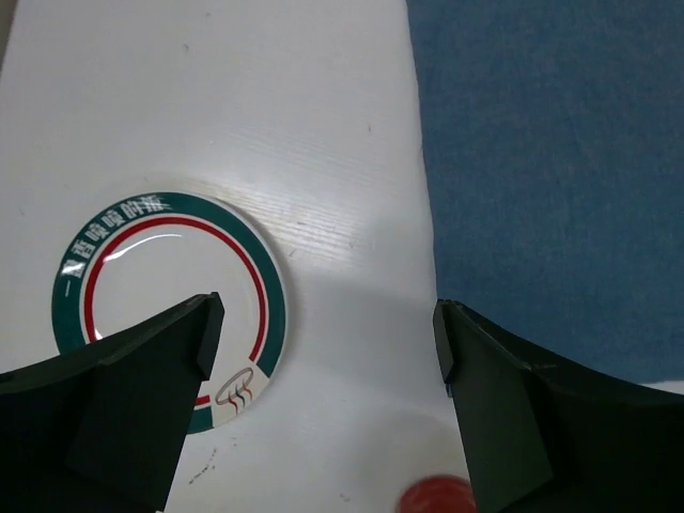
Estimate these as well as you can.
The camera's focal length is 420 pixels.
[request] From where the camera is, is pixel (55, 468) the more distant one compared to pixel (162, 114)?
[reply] No.
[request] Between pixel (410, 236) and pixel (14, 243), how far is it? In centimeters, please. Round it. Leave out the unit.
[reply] 34
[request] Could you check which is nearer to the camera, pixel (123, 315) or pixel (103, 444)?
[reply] pixel (103, 444)
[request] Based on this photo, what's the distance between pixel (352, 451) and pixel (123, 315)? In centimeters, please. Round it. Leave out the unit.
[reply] 23
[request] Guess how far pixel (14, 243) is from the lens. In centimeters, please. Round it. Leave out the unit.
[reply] 36
